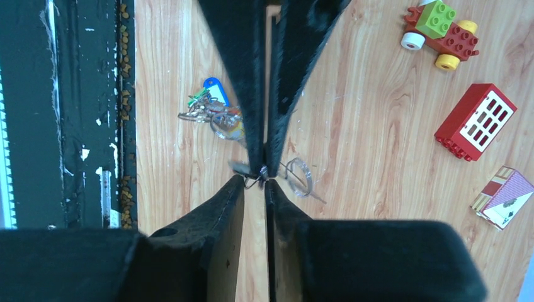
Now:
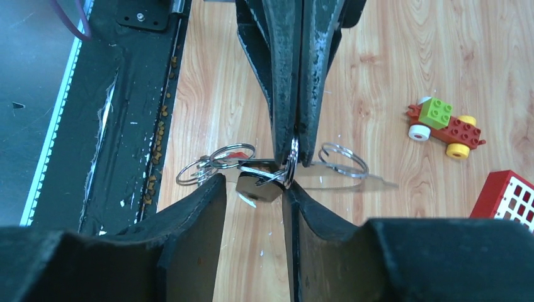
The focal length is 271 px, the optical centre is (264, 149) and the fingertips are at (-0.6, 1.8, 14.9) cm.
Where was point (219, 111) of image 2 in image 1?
[190, 15]
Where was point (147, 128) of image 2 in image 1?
[107, 37]
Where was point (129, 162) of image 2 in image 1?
[95, 76]
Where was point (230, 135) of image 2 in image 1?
[205, 44]
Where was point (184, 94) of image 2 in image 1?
out of view
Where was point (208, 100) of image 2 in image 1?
[176, 1]
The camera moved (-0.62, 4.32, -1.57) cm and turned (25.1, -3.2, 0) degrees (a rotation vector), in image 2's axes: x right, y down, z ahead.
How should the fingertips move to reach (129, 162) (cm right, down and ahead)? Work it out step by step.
Match in image 1: (95, 76)
Lens distortion: small
Corrected for the turn = (95, 76) rotated by (-25.1, 3.2, 0) degrees = (118, 197)
Parallax in y = 197 − 162 = 35 px
Pixels from centre = 197 − 149 = 48 px
Depth = (focal length × move down − pixels from centre × move ahead) ÷ parallax = (271 × 4.32 − 48 × (-1.57)) ÷ 35 = (1170.72 − (-75.36)) ÷ 35 = 1246.08 ÷ 35 = 35.6 cm
Right of the camera = (x − centre x) × depth ÷ focal length = (129 − 264) × 35.6 ÷ 271 = -17.7 cm
Down from the camera = (y − centre y) × depth ÷ focal length = (162 − 149) × 35.6 ÷ 271 = 1.7 cm
Offset = (right, down, depth) − fingertips = (-17.7, 1.7, 35.6) − (-0.6, 1.8, 14.9) = (-17.1, -0.1, 20.7) cm
Between the fingers? no
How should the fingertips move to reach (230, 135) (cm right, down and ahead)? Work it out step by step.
Match in image 1: (205, 44)
Lens distortion: small
Corrected for the turn = (205, 44) rotated by (-25.1, 3.2, 0) degrees = (224, 168)
Parallax in y = 168 − 135 = 33 px
Pixels from centre = 168 − 149 = 19 px
Depth = (focal length × move down − pixels from centre × move ahead) ÷ parallax = (271 × 4.32 − 19 × (-1.57)) ÷ 33 = (1170.72 − (-29.83)) ÷ 33 = 1200.55 ÷ 33 = 36.4 cm
Right of the camera = (x − centre x) × depth ÷ focal length = (230 − 264) × 36.4 ÷ 271 = -4.6 cm
Down from the camera = (y − centre y) × depth ÷ focal length = (135 − 149) × 36.4 ÷ 271 = -1.9 cm
Offset = (right, down, depth) − fingertips = (-4.6, -1.9, 36.4) − (-0.6, 1.8, 14.9) = (-4.0, -3.7, 21.5) cm
Between the fingers? no
